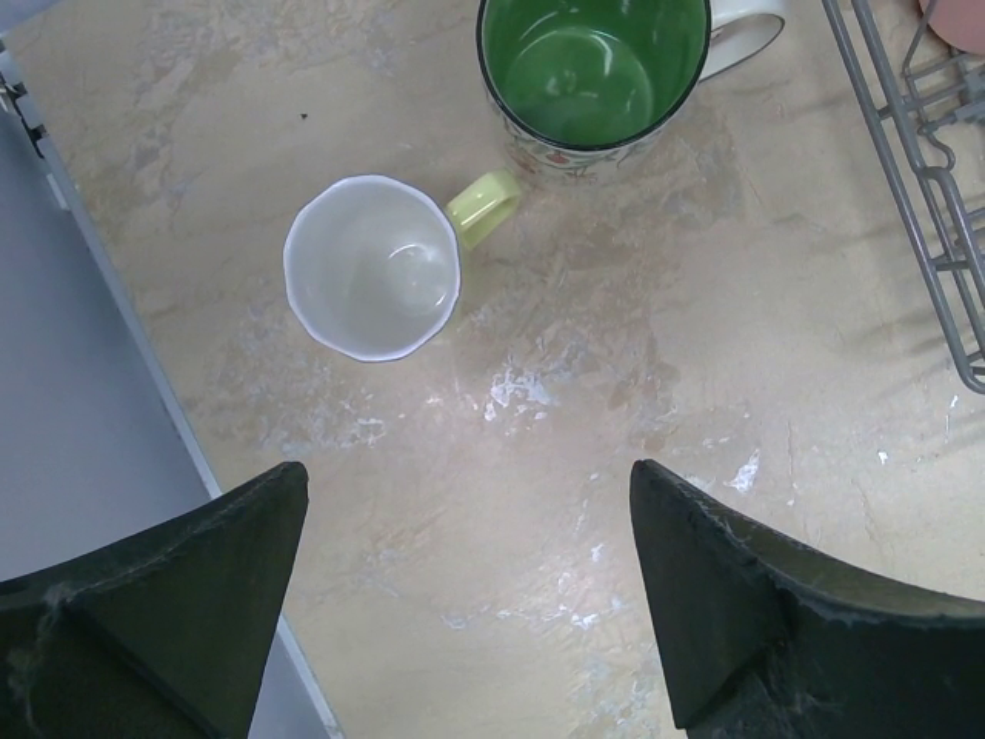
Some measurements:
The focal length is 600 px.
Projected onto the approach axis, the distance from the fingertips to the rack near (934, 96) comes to 27.2cm.
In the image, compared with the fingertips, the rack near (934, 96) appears higher.
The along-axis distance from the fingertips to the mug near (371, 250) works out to 23.1cm.
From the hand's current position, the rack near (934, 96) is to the right.
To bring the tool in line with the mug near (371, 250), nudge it left.
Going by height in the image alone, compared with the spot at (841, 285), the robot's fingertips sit lower.
